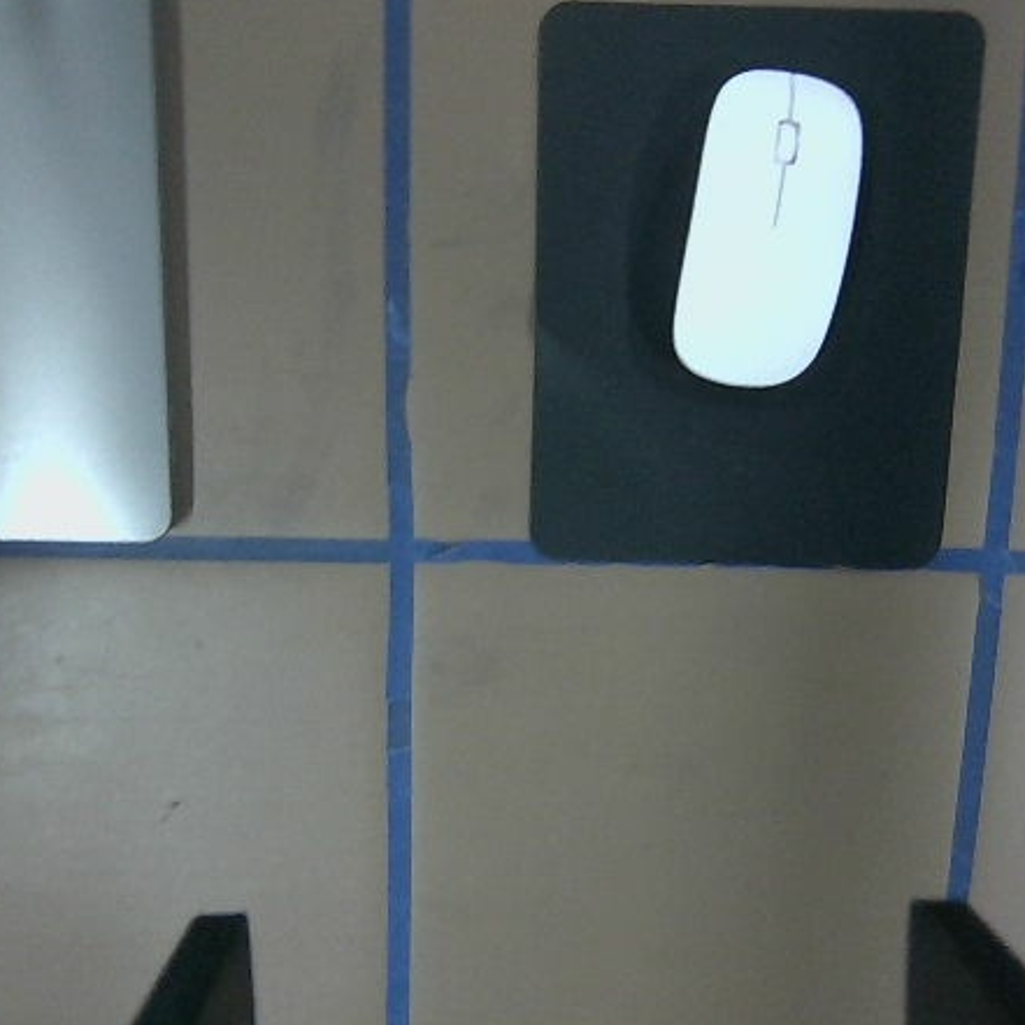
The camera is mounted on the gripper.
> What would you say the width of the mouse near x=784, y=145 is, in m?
0.059 metres
